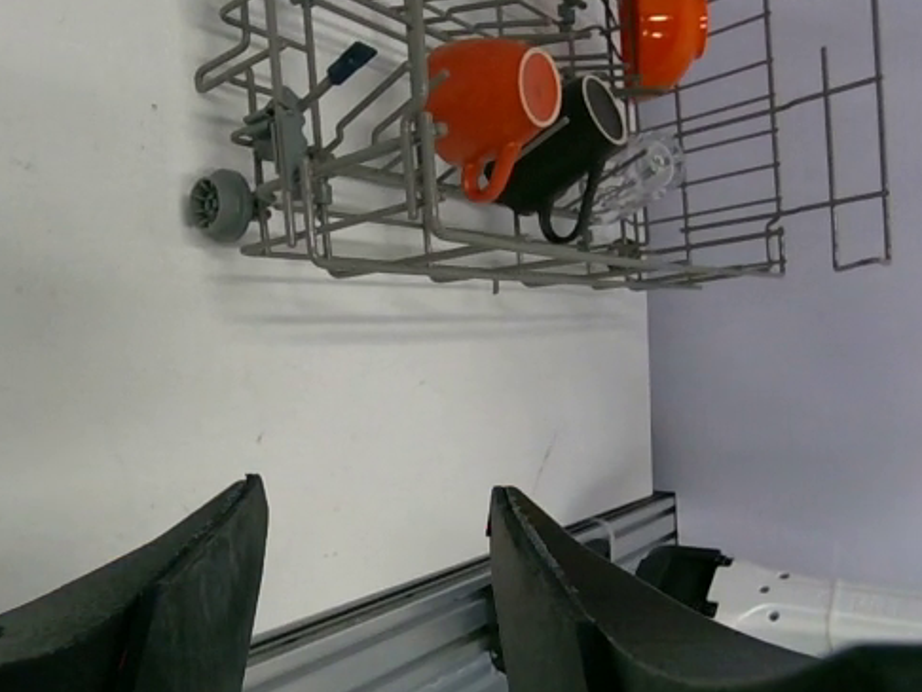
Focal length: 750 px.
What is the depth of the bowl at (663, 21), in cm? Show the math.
Physical span: about 7.1 cm
Opposite edges: (621, 28), (706, 28)
Apparent span = 706 - 621 = 85 px
Depth = focal length * physical span / apparent span = 750 * 7.1 / 85 = 62.6 cm
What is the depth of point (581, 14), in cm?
65.2
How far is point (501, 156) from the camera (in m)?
0.387
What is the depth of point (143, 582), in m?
0.093
